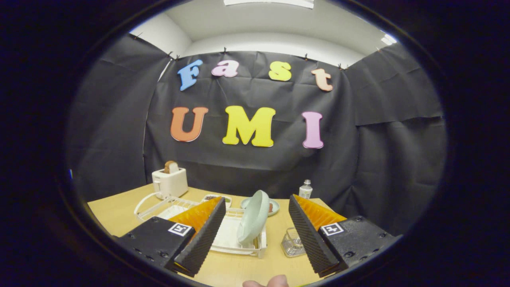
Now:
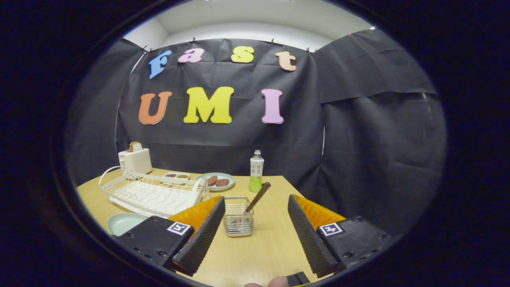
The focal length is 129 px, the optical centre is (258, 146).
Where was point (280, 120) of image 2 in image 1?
[320, 145]
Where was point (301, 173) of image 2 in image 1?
[334, 194]
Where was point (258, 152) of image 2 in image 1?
[308, 182]
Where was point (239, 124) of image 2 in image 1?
[280, 148]
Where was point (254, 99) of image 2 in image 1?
[295, 121]
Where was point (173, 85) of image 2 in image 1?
[209, 100]
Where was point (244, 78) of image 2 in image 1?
[284, 98]
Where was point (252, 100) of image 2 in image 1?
[293, 123]
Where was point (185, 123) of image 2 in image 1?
[224, 144]
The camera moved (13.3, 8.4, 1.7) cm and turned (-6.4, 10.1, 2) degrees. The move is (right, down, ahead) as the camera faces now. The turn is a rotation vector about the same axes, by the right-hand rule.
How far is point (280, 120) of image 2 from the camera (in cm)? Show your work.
Match in image 1: (320, 145)
Lens distortion: too large to triangulate
Depth ≈ 91.9 cm
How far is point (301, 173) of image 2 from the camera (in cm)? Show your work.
Match in image 1: (334, 194)
Lens distortion: too large to triangulate
Depth ≈ 95.7 cm
